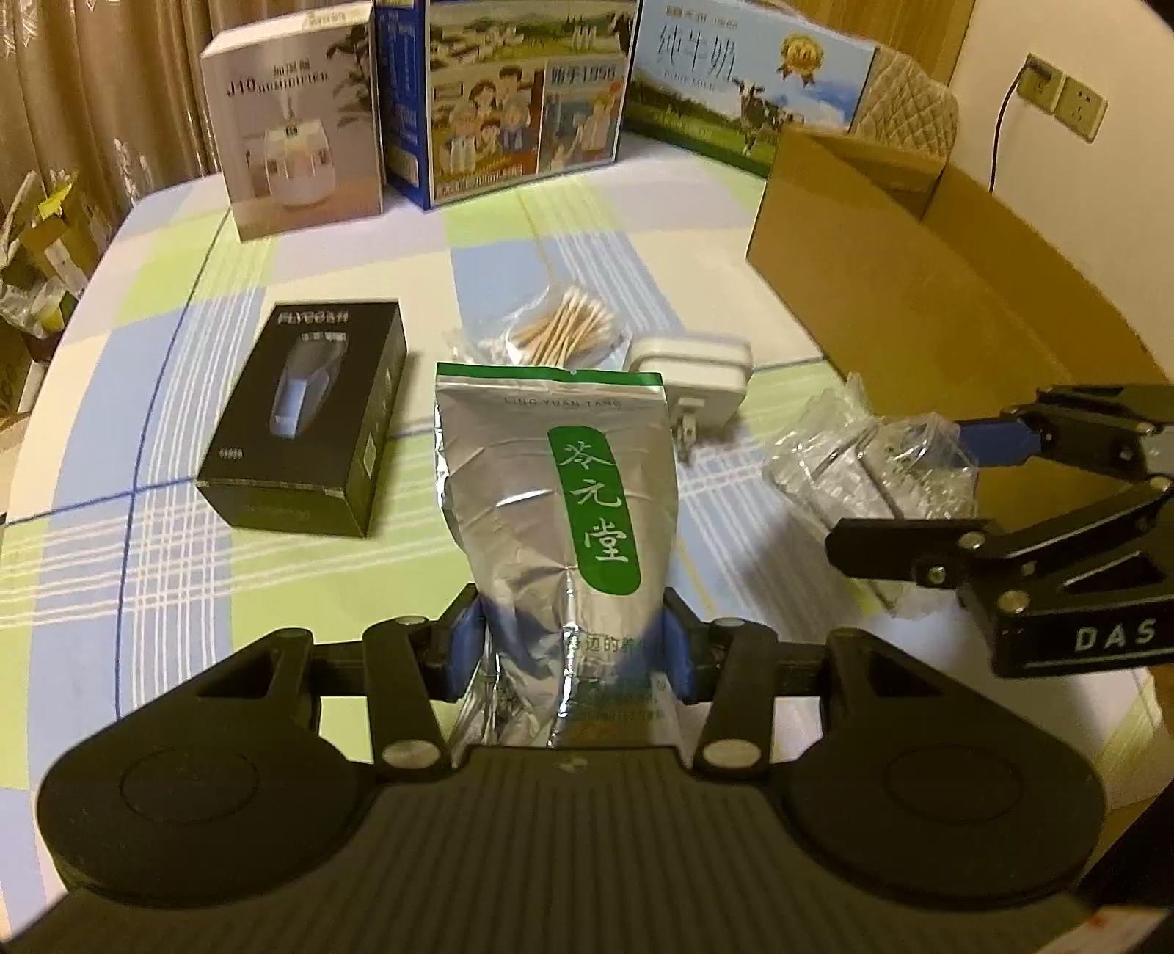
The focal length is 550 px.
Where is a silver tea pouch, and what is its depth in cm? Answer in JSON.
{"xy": [556, 475], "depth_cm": 14.9}
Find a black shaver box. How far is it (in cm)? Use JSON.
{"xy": [299, 439], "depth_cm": 22.5}
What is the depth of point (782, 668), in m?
0.089
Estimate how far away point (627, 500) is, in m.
0.148
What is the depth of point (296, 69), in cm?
28.6
